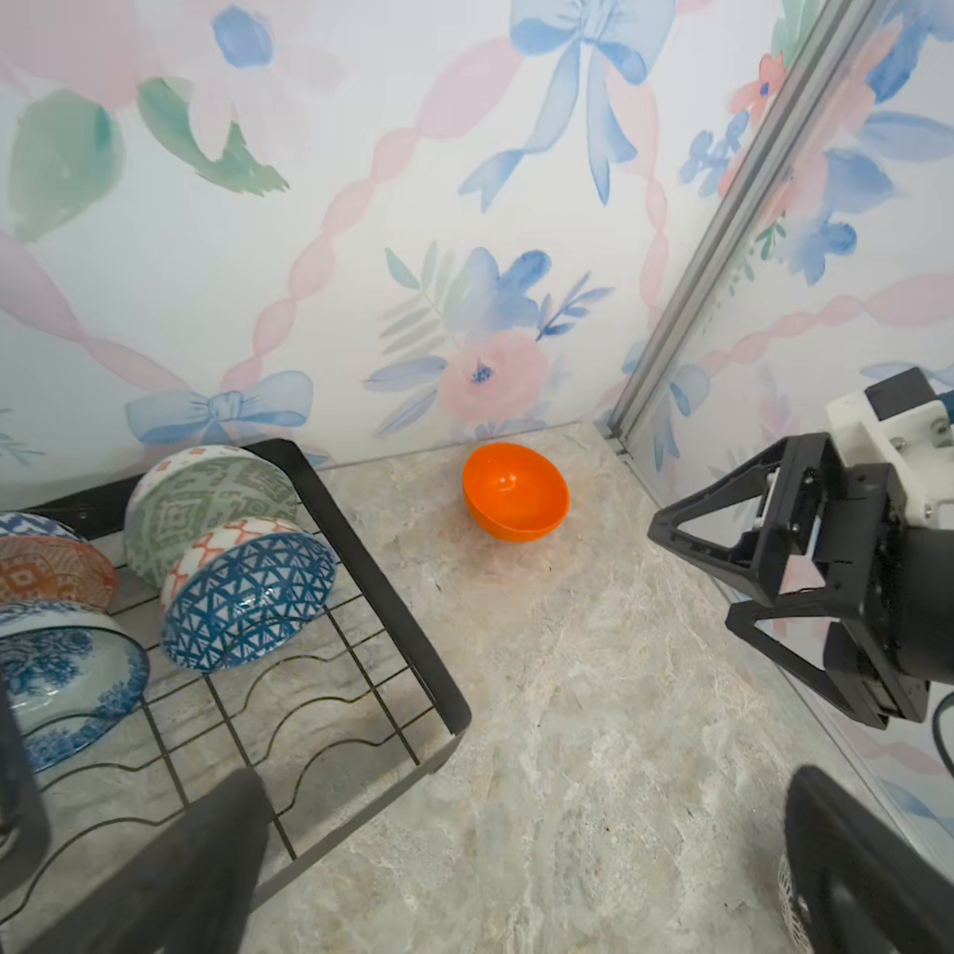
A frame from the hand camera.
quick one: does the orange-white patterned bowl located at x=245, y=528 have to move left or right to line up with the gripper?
Right
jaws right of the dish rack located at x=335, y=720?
Yes
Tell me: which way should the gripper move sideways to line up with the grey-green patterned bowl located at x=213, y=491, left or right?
Left
